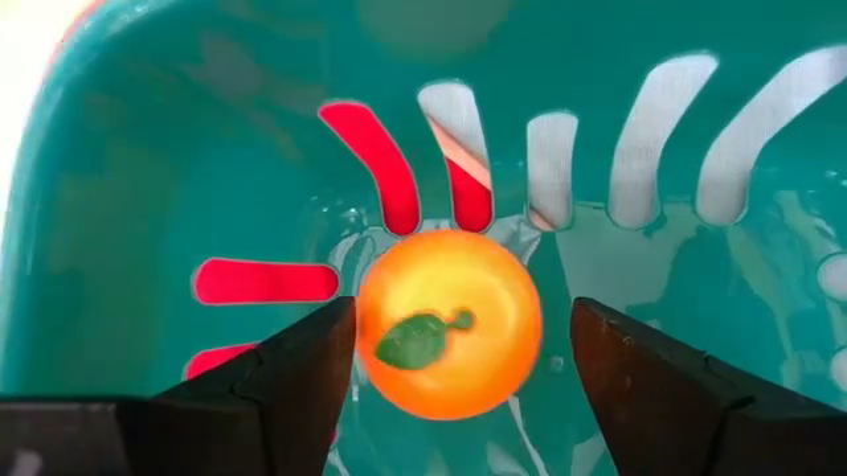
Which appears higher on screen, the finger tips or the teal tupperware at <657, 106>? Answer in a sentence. The teal tupperware at <657, 106> is higher in the 2D image.
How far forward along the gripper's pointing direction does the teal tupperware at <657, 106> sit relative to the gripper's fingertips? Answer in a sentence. Looking down the gripper's axis, the fingertips are behind the teal tupperware at <657, 106> by 1.4 centimeters.
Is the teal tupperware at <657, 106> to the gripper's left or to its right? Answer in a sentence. To line up with the teal tupperware at <657, 106>, the gripper must shift right.
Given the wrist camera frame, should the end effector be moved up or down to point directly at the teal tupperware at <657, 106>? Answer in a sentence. To point straight at the teal tupperware at <657, 106>, the robot's hand shifts in its camera picture up.
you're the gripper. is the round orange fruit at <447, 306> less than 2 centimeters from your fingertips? yes
